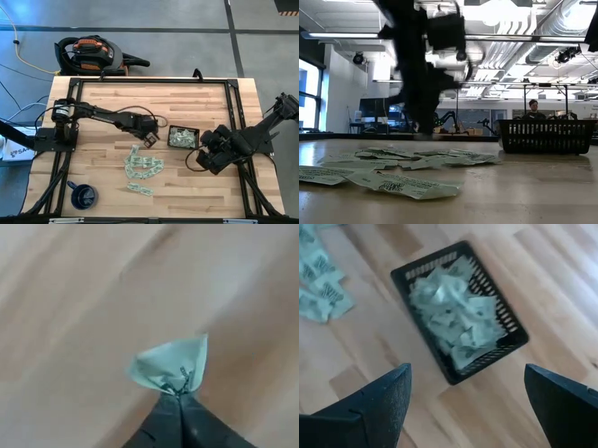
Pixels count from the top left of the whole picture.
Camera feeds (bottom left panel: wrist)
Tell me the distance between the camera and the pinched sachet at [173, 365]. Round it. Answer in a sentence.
It's roughly 12 centimeters from the lens.
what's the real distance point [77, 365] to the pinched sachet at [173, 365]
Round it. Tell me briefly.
Straight line: 4 centimeters.
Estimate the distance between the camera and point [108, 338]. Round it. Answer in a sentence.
I'd estimate 13 centimeters.
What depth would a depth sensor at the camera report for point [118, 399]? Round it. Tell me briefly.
13 centimeters, roughly.
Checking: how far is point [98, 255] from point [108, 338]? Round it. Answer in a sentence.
The distance is about 4 centimeters.
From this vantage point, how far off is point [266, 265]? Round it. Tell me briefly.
About 13 centimeters.
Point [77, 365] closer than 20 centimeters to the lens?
Yes.
